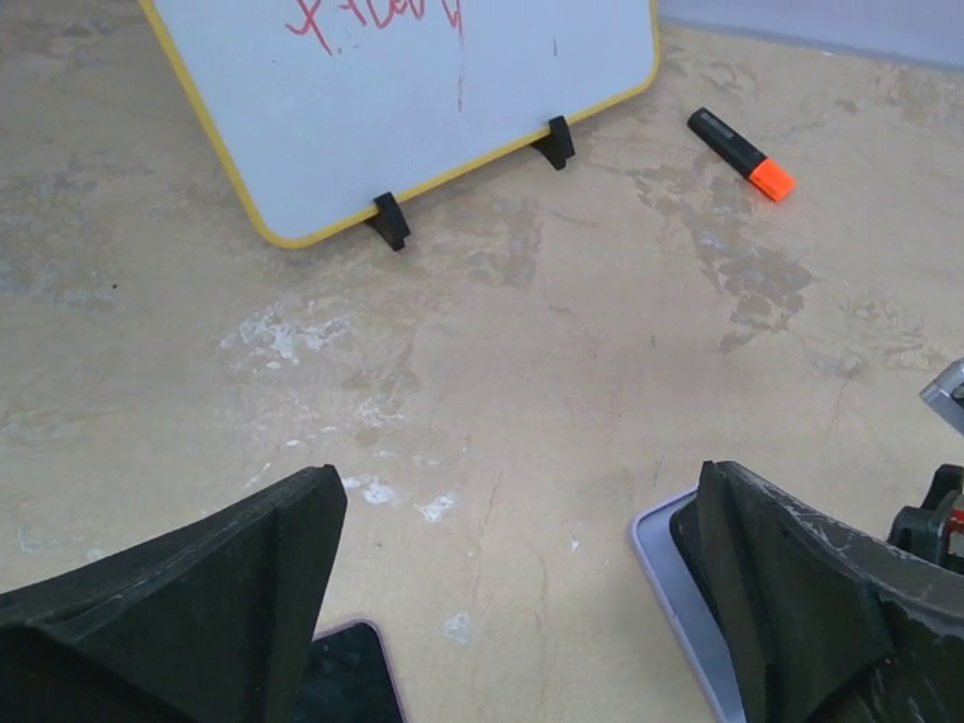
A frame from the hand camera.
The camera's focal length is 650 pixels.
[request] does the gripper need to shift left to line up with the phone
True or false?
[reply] true
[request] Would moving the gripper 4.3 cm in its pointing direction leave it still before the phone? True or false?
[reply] false
